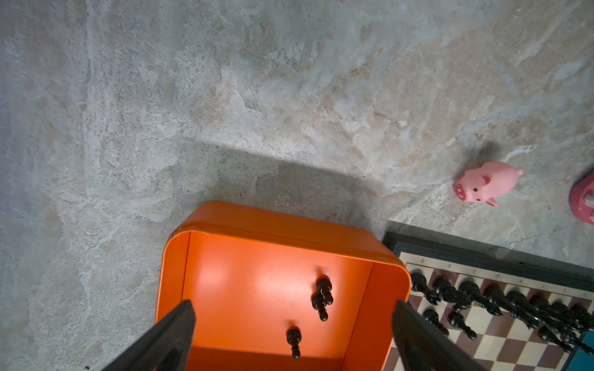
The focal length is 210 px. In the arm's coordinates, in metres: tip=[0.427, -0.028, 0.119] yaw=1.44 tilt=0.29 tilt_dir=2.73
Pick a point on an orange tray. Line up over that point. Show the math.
Orange tray: pixel (282, 221)
Going straight down, the gripper lands at: (281, 223)
Error right in the picture ≈ 0.000 m
Error up in the picture ≈ 0.009 m
Picture right, in the arm's axes = (cos(yaw), sin(yaw)) = (cos(1.44), sin(1.44)) = (0.130, 0.991)
Picture up, in the arm's axes = (-sin(yaw), cos(yaw)) = (-0.991, 0.130)
Move = error right × picture right + error up × picture up = 0.000 × (0.130, 0.991) + 0.009 × (-0.991, 0.130) = (-0.009, 0.001) m
Goal = tip + move = (0.427, -0.028) + (-0.009, 0.001) = (0.418, -0.027) m
Distance to move = √((-0.009)² + 0.001²) = 0.009 m
Lined up already (within 0.02 m)? 0.009 < 0.02, so yes
